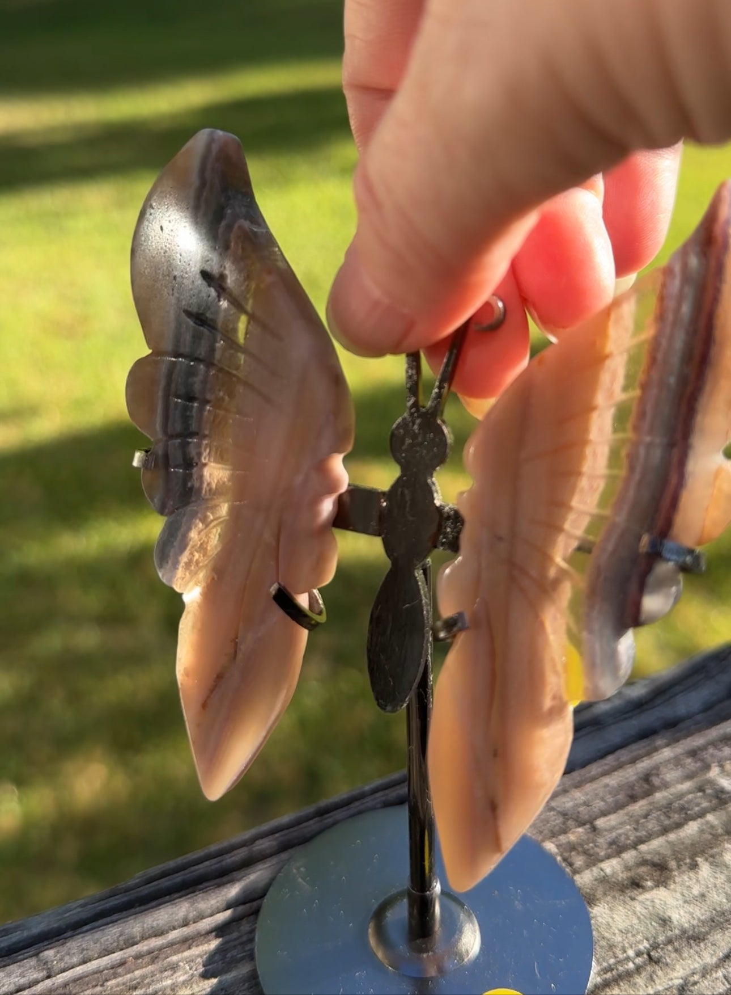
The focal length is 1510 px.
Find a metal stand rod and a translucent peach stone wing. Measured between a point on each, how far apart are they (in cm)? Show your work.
Metal stand rod: at (421, 802), depth ≈ 25.6 cm
Translucent peach stone wing: at (231, 444), depth ≈ 23.9 cm
Difference in the image plane ≈ 6.7 cm
Depth difference = 25.6 - 23.9 = 1.7 cm
Straight-line distance = sqrt(difference in the image plane^2 + depth difference^2) = sqrt(6.7^2 + 1.7^2) = 6.9 cm
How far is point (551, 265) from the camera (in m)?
0.254
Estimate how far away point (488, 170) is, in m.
0.193
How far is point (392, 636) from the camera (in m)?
0.235
